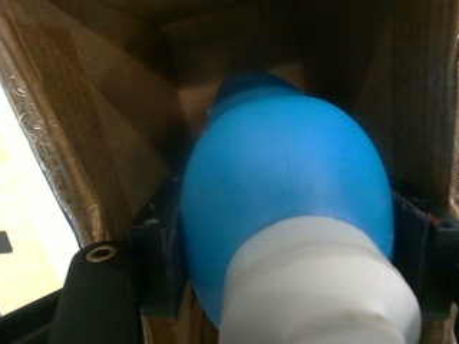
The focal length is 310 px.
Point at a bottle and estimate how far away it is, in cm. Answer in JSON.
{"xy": [297, 281], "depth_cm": 5.1}
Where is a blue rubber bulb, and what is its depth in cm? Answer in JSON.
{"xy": [284, 162], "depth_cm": 7.3}
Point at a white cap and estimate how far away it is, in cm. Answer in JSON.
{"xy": [316, 290], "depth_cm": 5.0}
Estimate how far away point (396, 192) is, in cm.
8.7
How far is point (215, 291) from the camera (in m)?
0.08
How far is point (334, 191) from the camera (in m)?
0.07
